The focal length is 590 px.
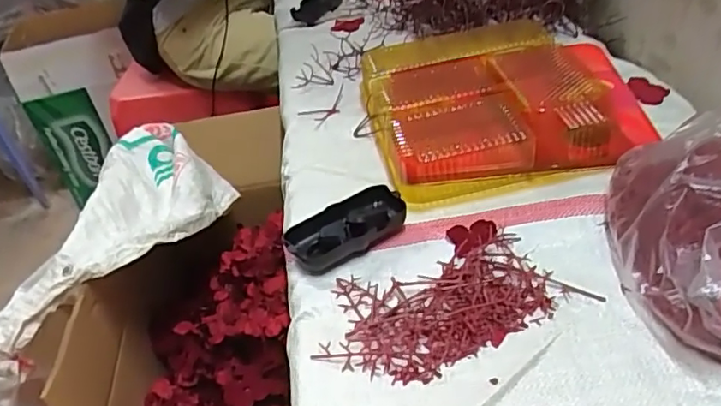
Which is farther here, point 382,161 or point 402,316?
point 382,161

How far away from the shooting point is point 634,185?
0.479 meters

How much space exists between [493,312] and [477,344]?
30 mm

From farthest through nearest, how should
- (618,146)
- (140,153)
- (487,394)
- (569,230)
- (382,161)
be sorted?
(140,153), (382,161), (618,146), (569,230), (487,394)

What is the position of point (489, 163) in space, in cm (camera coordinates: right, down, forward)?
(12.5, -3.9, 57.0)

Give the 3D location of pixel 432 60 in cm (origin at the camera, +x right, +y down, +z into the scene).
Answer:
(8.6, -17.2, 70.4)

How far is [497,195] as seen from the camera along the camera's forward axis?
1.814 ft

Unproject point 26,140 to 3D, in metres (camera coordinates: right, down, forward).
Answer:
(-1.072, -0.202, 1.881)

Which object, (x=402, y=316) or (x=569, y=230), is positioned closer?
(x=402, y=316)

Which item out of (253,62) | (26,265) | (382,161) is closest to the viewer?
(382,161)

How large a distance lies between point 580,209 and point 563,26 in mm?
383

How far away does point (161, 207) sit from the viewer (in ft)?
2.667

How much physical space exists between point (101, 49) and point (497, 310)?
1260mm

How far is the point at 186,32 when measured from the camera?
1.049m

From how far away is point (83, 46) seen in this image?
4.458 ft

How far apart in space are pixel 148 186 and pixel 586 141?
59.2 cm

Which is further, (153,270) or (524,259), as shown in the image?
(153,270)

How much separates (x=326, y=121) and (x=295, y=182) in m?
0.116

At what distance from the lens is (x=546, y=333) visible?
427mm

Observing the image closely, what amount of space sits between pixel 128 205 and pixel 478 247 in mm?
525

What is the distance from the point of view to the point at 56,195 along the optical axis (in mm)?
1763

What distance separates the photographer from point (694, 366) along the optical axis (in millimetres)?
388

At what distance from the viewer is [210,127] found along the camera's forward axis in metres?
1.007
